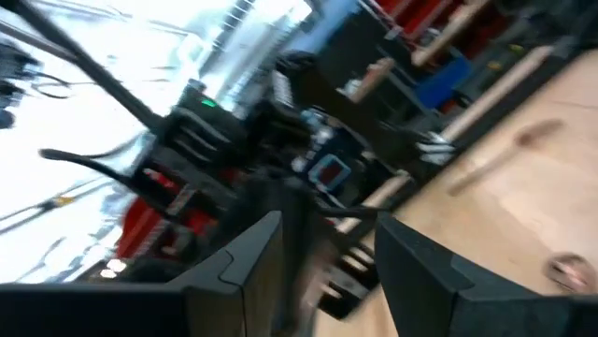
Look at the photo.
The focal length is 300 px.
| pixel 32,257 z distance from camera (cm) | 266 |
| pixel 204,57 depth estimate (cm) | 401 |
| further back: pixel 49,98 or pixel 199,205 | pixel 49,98 |
